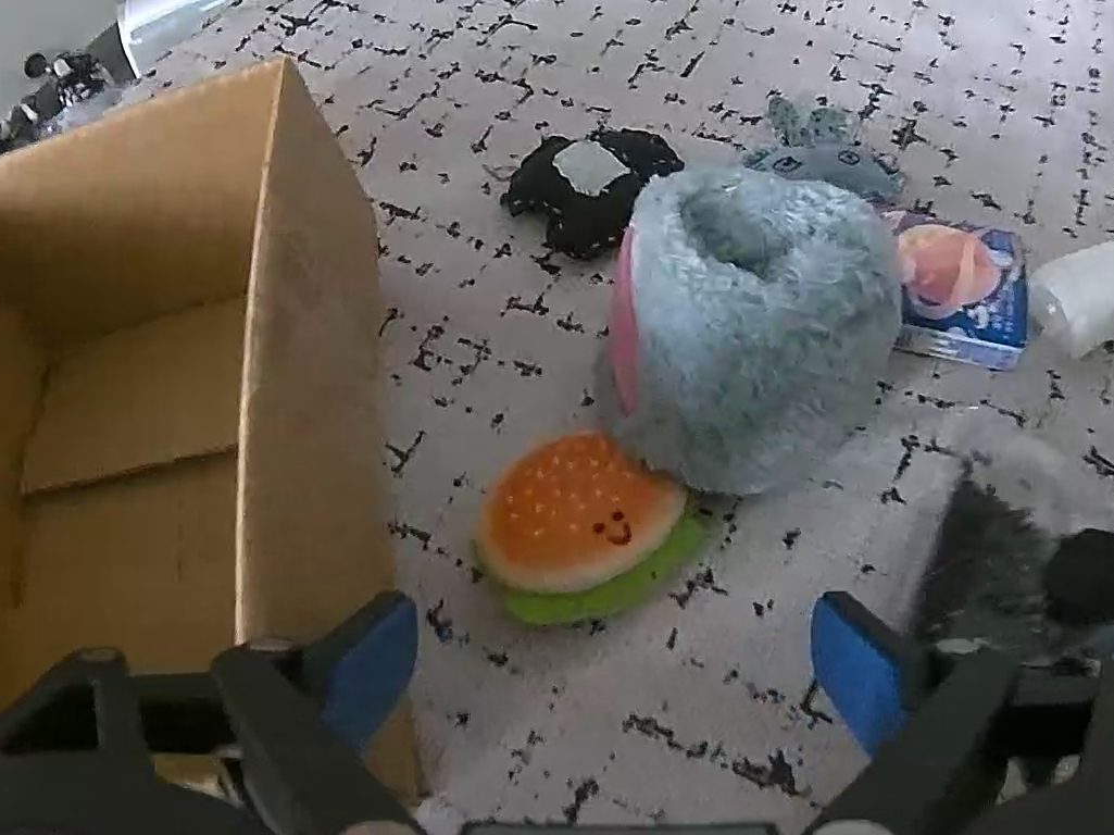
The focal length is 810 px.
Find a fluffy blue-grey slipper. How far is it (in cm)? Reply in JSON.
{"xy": [752, 329], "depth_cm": 18.5}
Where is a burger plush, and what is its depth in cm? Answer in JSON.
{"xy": [578, 525], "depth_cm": 20.2}
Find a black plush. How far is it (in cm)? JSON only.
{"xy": [589, 188], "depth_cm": 27.6}
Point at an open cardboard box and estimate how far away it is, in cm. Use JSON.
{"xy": [84, 406], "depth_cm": 25.4}
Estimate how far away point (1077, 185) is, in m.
0.292
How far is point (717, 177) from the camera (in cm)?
21.6
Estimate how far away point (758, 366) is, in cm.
18.6
